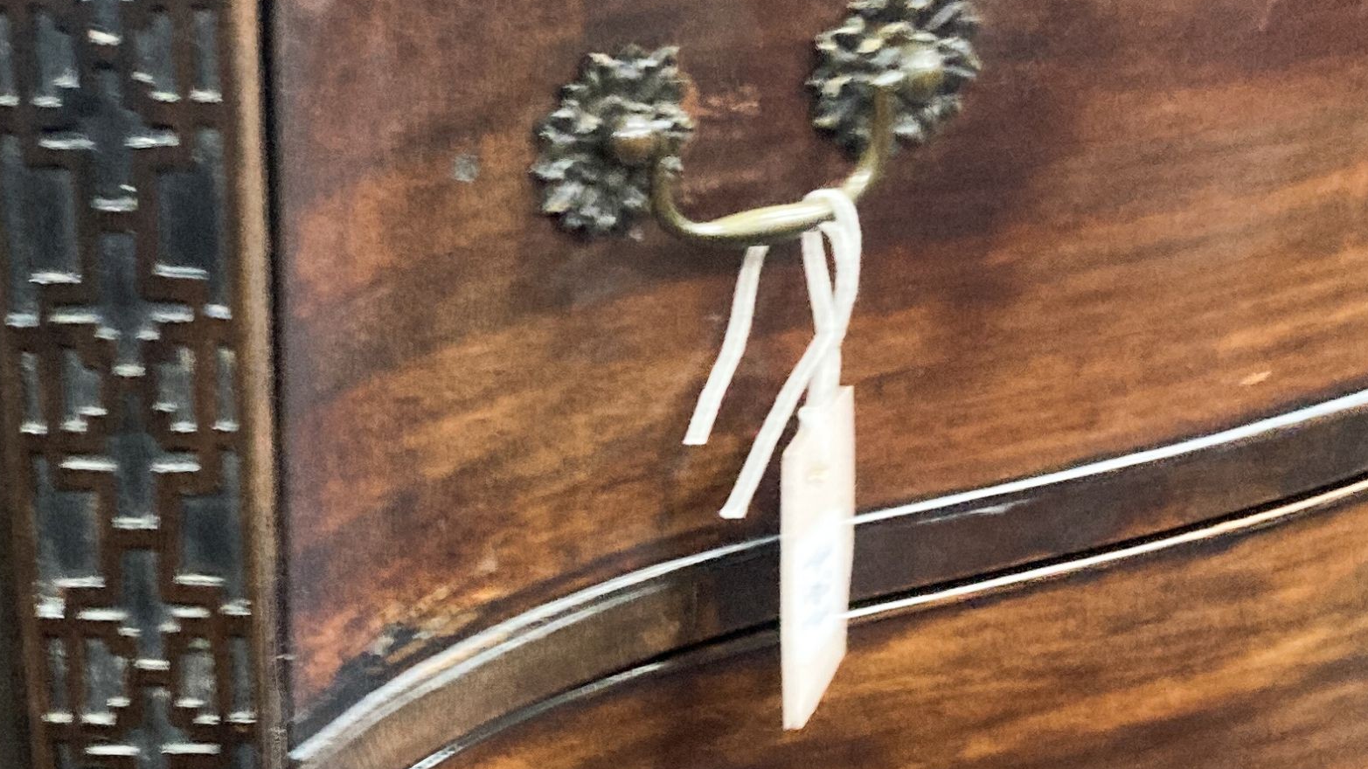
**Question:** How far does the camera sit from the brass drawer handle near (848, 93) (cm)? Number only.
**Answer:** 80.2

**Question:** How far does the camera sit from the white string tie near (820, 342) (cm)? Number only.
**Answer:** 82.1

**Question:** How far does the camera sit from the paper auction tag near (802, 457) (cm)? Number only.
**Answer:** 83.1

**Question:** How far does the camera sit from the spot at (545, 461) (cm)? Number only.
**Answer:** 82.0

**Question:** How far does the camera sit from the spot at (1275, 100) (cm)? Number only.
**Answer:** 86.1

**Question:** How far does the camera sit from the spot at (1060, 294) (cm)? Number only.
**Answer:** 85.8

